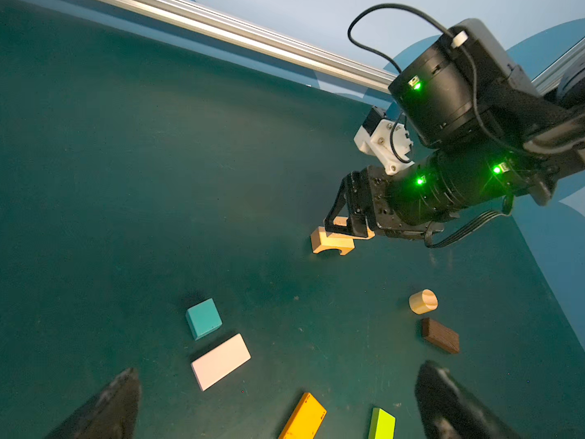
claw tip to the lime green brick at (x=382, y=421) distance - 33.0 centimetres
fingertip-to-teal cube at (x=202, y=315) lateral offset - 7.9 centimetres left
fingers to the teal cube at (x=202, y=315) forward along the tool axis - 16.6 centimetres
